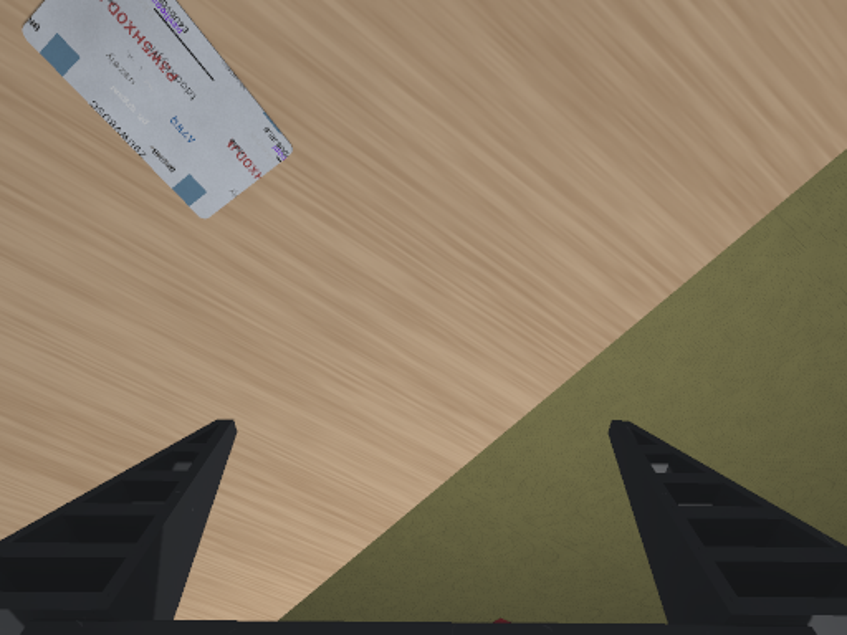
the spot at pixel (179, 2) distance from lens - 6.5in
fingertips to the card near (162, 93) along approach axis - 4.4in
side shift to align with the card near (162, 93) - 3.9in to the left
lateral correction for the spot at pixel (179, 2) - Left
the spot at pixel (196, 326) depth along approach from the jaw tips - 4.5in
